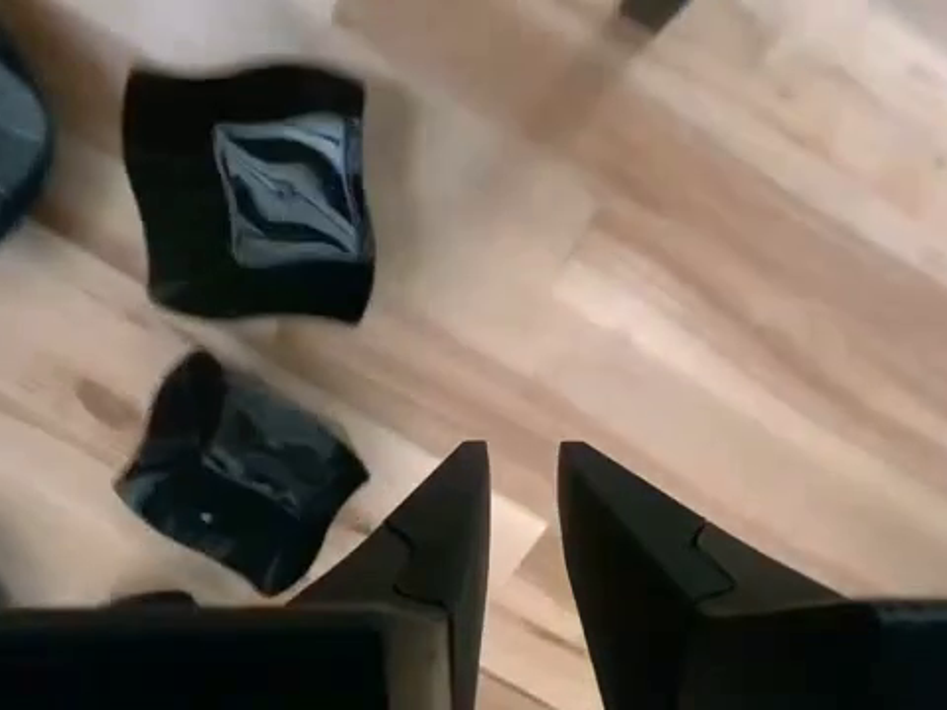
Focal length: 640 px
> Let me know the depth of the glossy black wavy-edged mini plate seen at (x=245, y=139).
about 9.0 inches
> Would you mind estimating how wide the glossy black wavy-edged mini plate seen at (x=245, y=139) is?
about 3.3 inches
